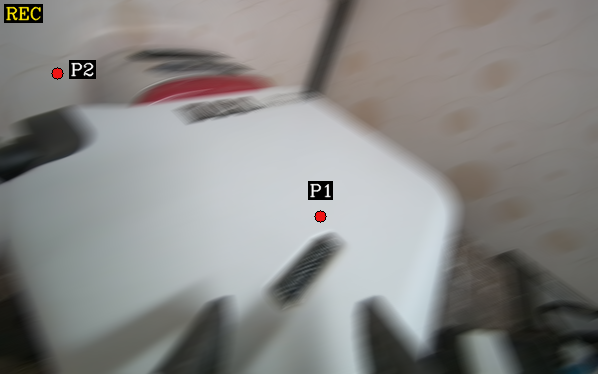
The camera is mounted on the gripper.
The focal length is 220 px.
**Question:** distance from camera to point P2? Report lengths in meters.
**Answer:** It's roughly 0.31 m from the lens.

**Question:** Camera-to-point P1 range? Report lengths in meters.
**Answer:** That's 0.17 m.

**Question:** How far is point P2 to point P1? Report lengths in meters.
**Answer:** ~0.42 m

